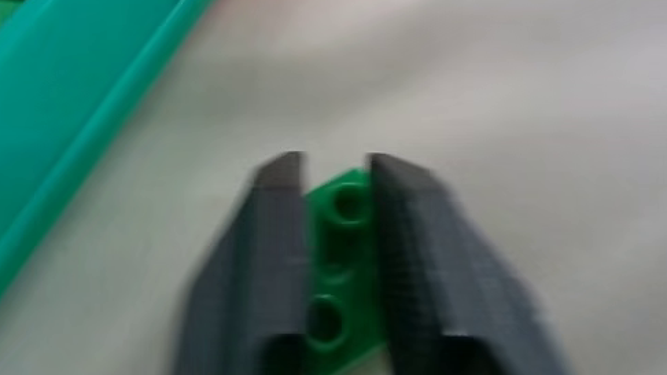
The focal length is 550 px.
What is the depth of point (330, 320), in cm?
8.7
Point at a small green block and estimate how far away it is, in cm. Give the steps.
Pixel: (339, 287)
Edges: (344, 370), (347, 171)
Apparent size = sqrt((347 - 344)^2 + (370 - 171)^2) = 199 px
Actual size: about 3.3 cm
Distance from the camera = focal length * actual size / apparent size = 550 * 3.3 / 199 = 9.1 cm
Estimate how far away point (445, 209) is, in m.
0.07
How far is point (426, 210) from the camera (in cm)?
7.5
